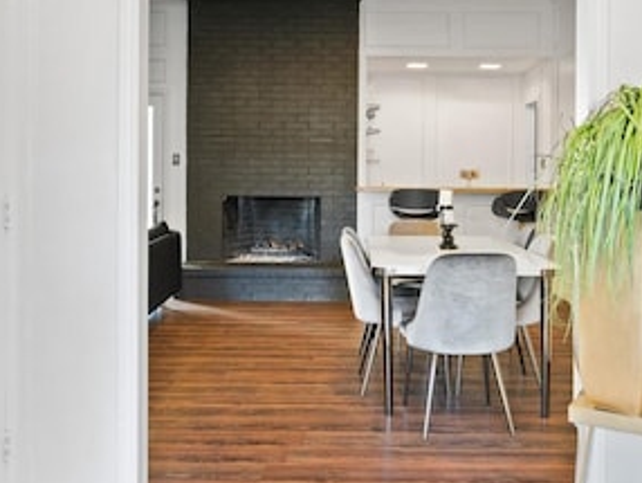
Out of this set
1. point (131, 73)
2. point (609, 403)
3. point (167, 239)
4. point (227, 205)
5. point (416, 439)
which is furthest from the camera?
point (227, 205)

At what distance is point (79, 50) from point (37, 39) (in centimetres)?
14

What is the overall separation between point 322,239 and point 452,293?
3.51 metres

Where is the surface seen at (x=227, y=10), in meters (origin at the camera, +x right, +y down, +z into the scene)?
(-0.83, -2.08, 6.62)

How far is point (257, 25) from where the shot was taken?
21.7ft

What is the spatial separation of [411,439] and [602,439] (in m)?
1.03

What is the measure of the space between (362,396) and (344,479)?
1.04 m

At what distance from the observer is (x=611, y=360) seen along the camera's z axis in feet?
6.39

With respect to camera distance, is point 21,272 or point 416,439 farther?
point 416,439

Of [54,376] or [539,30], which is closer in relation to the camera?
[54,376]

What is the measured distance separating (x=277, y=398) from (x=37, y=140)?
1982mm

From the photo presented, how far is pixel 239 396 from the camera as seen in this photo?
393cm

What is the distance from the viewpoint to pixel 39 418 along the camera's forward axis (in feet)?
8.27

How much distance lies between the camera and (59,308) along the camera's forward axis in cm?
248

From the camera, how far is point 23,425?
2500 mm

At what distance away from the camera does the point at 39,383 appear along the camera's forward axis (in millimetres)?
2510

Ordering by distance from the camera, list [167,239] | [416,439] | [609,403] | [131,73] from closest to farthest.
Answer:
1. [609,403]
2. [131,73]
3. [416,439]
4. [167,239]

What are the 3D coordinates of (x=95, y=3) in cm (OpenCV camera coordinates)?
(-72, -77, 237)

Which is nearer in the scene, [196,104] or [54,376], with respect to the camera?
[54,376]

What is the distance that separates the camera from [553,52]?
623cm

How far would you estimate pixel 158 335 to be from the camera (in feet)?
17.0

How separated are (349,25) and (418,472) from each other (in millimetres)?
4561

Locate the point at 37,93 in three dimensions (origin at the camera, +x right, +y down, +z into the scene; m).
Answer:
(-0.91, -0.48, 2.41)
